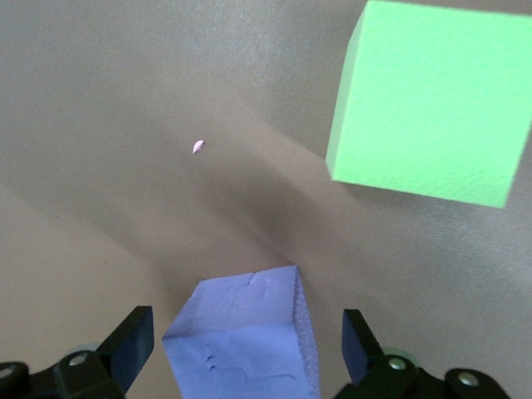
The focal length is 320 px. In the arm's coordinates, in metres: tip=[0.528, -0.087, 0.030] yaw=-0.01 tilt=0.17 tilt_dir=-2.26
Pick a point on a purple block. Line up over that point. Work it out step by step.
Purple block: pixel (238, 341)
Where the gripper would land: (248, 324)
Gap right in the picture ≈ 0.000 m
Gap up in the picture ≈ 0.006 m (as if seen from straight overhead; perspective puts the point's pixel below the landing spot)
Picture right, in the arm's axes = (cos(yaw), sin(yaw)) = (cos(-0.01), sin(-0.01)) = (1.000, -0.010)
Picture up, in the arm's axes = (-sin(yaw), cos(yaw)) = (0.010, 1.000)
Move = gap right × picture right + gap up × picture up = 0.000 × (1.000, -0.010) + 0.006 × (0.010, 1.000) = (0.000, 0.006) m
Goal = tip + move = (0.528, -0.087) + (0.000, 0.006) = (0.528, -0.081) m
Distance to move = √(0.000² + 0.006²) = 0.006 m
Lined up before moving (within 0.02 m)? 0.006 < 0.02, so yes
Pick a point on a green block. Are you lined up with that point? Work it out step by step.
Green block: pixel (433, 114)
Where the gripper would land: (248, 324)
Gap right in the picture ≈ 0.072 m
Gap up in the picture ≈ 0.101 m
Picture right, in the arm's axes = (cos(yaw), sin(yaw)) = (cos(-0.01), sin(-0.01)) = (1.000, -0.010)
Picture up, in the arm's axes = (-sin(yaw), cos(yaw)) = (0.010, 1.000)
Move = gap right × picture right + gap up × picture up = 0.072 × (1.000, -0.010) + 0.101 × (0.010, 1.000) = (0.073, 0.100) m
Goal = tip + move = (0.528, -0.087) + (0.073, 0.100) = (0.601, 0.013) m
Distance to move = √(0.073² + 0.100²) = 0.124 m
Lined up (within 0.02 m)? 0.124 ≥ 0.02, so no
